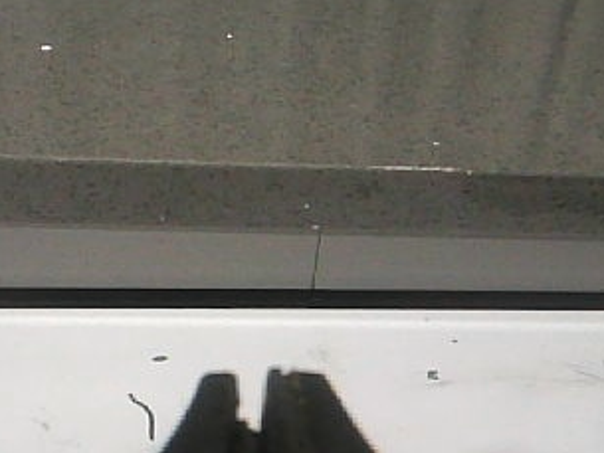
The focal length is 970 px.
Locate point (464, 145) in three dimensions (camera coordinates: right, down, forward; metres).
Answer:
(0.092, -0.046, 0.555)

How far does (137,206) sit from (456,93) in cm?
22.5

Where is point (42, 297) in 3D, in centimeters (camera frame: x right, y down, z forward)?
(-14.8, 4.1, 54.9)

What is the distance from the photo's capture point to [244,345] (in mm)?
533

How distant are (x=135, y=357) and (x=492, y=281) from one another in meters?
0.21

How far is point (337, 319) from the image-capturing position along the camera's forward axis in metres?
0.56

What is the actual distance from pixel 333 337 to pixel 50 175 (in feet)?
0.59

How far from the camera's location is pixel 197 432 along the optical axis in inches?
4.13

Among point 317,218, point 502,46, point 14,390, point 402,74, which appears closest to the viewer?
point 14,390

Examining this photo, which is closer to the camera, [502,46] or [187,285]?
[187,285]

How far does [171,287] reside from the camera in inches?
21.85

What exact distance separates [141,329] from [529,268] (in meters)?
0.23

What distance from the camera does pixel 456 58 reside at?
0.68 meters

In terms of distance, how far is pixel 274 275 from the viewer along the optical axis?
1.828ft

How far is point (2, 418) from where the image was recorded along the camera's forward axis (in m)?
0.47

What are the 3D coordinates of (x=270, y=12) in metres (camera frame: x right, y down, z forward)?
(-0.024, -0.160, 0.725)

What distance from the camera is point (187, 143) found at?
20.71 inches

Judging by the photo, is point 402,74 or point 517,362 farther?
point 402,74

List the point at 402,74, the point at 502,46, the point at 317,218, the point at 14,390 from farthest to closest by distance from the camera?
the point at 502,46
the point at 402,74
the point at 317,218
the point at 14,390

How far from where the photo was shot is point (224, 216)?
0.53 m

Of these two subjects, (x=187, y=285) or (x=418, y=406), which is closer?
(x=418, y=406)

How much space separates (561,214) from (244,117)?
0.616 feet

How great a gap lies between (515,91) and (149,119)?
241 mm
